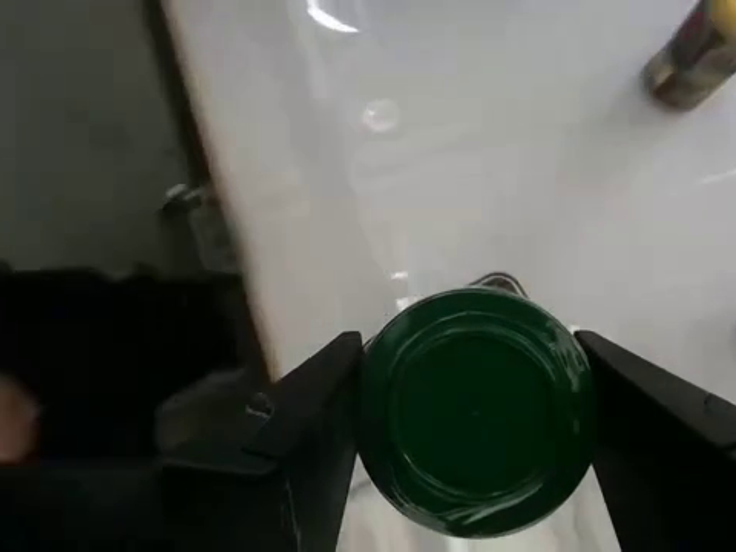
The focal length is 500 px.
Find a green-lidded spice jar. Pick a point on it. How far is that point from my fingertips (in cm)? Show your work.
Where the fingertips would meet: at (477, 360), depth ~ 10.9 cm
Green-lidded spice jar: at (476, 410), depth ~ 8.8 cm
Ahead = object depth - fingertip depth = 8.8 - 10.9 = -2.1 cm
Right of the fingertips ~ -0.2 cm
Down from the fingertips ~ 0.5 cm
Straight-line distance = sqrt(ahead**2 + right**2 + down**2) = sqrt((-2.1)**2 + (-0.2)**2 + 0.5**2) = 2.2 cm
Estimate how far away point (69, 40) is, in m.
0.392
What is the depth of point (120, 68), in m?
0.388
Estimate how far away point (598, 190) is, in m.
0.370
